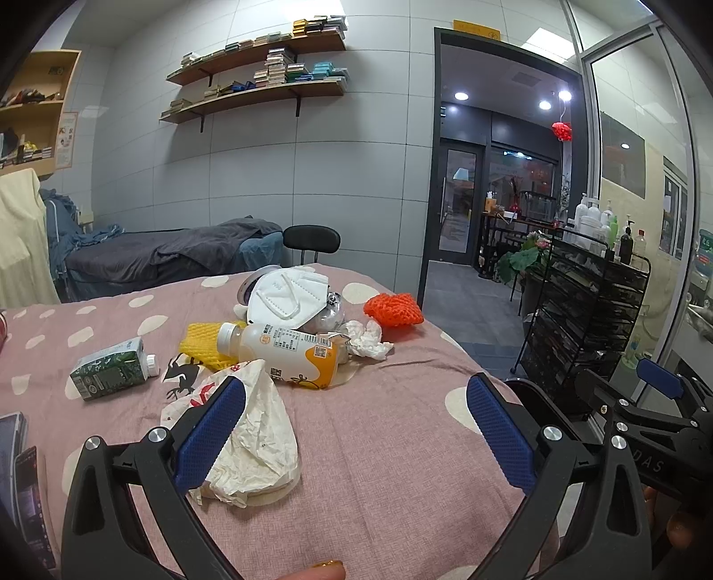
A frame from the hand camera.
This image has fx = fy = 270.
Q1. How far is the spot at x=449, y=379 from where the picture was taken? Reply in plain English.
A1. Its depth is about 27.9 cm.

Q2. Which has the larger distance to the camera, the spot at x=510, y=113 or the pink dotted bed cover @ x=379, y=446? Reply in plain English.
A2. That would be the spot at x=510, y=113.

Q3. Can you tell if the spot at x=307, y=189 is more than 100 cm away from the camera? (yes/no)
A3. Yes

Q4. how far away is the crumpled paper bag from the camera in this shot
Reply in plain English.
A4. 17.1 cm or so.

